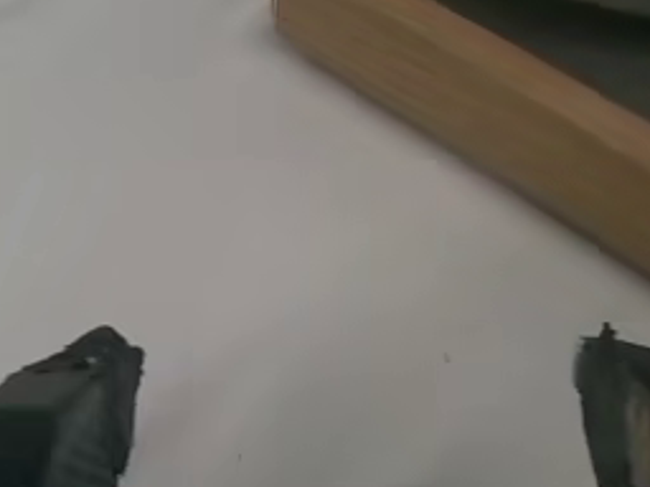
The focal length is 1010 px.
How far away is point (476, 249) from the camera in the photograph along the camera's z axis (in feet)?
0.622

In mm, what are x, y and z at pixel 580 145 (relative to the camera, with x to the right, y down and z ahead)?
(44, -17, 176)

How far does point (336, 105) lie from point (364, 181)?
0.85 inches

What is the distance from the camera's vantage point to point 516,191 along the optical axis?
0.198 metres

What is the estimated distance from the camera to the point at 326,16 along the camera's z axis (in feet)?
0.656

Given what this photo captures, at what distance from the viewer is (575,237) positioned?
7.57 inches

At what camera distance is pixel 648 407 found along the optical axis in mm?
85

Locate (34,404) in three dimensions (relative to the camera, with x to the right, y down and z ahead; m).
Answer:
(-0.023, 0.013, 0.079)

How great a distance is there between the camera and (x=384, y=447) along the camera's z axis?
159 millimetres

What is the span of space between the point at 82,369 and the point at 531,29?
125mm

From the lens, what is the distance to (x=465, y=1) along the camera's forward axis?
7.54 inches

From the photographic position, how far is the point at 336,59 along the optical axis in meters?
0.205

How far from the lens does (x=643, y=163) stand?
0.170 m

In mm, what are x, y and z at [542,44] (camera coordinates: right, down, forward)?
(39, -36, 185)

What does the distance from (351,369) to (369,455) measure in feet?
0.057

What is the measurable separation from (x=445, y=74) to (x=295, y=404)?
0.222 ft
